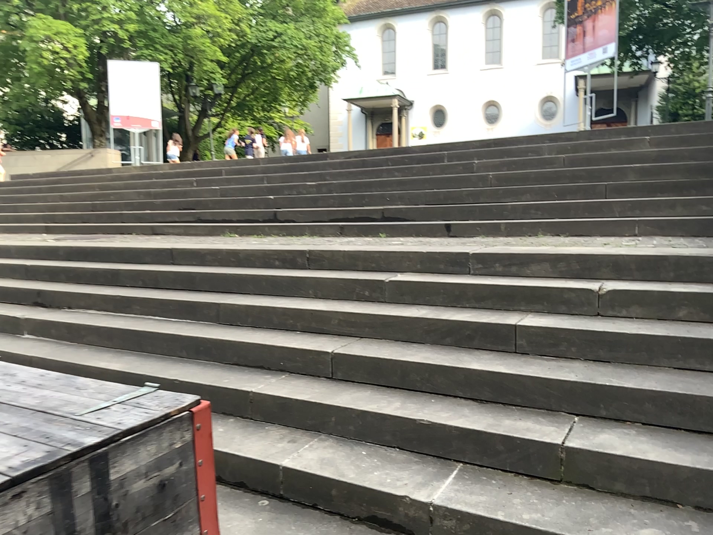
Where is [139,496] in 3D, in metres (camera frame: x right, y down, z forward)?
(-0.50, 0.54, 1.41)

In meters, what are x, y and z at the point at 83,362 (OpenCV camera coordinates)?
(-1.65, 0.58, 3.68)

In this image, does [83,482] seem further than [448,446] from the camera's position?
No

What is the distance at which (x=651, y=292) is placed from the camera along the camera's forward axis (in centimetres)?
285

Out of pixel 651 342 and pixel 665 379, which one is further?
pixel 651 342

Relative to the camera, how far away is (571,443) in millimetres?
2199

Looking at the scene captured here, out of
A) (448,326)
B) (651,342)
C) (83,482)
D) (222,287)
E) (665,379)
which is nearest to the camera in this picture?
(83,482)

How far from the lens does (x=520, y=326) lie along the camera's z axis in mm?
2904

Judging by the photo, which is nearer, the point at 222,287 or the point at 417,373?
the point at 417,373

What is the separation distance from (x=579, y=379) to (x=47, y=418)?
77.1 inches

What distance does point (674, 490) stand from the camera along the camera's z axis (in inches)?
79.3

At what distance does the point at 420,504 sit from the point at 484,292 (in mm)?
1439

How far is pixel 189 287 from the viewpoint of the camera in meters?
4.27

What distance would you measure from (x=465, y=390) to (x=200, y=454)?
4.55 feet

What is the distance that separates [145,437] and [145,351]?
89.8 inches

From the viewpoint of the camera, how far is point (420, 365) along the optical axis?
9.36ft

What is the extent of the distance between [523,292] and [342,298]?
1079 mm

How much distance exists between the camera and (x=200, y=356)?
11.0 ft

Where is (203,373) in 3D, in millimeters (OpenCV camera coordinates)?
(-785, 563, 3170)

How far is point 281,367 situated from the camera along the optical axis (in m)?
3.13

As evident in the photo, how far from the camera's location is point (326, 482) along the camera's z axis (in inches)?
91.0

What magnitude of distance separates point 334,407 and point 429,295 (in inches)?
39.5

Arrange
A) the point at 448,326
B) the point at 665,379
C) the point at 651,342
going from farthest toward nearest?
the point at 448,326 → the point at 651,342 → the point at 665,379
